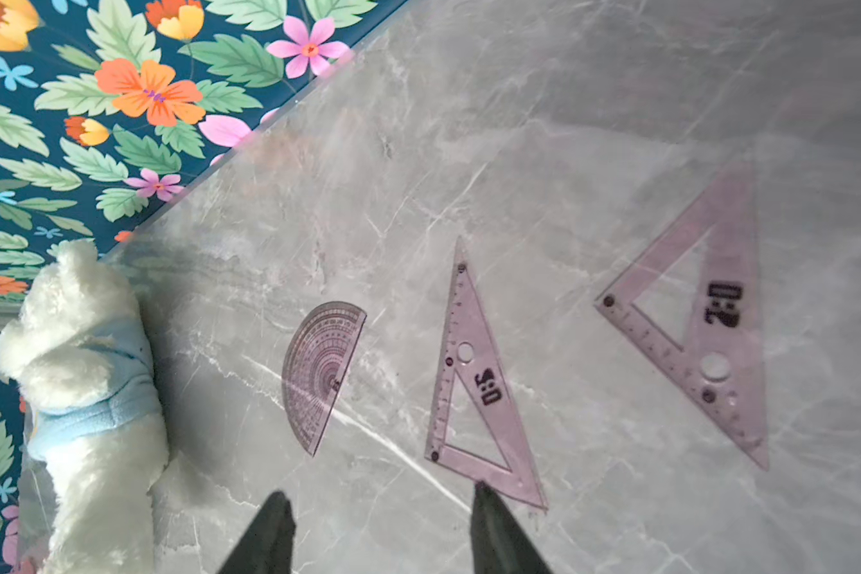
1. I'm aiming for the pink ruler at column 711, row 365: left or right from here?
right
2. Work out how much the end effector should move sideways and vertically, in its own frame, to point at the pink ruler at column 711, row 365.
right 13.6 cm, down 2.2 cm
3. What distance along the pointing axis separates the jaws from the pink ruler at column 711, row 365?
7.7 cm
